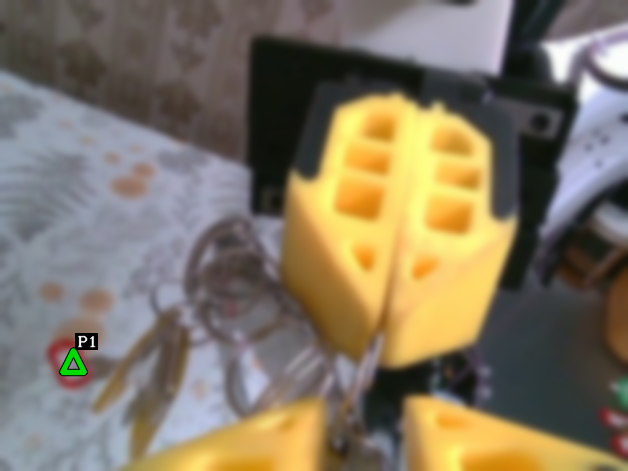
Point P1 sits 404 millimetres from the camera.
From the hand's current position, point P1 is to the left.
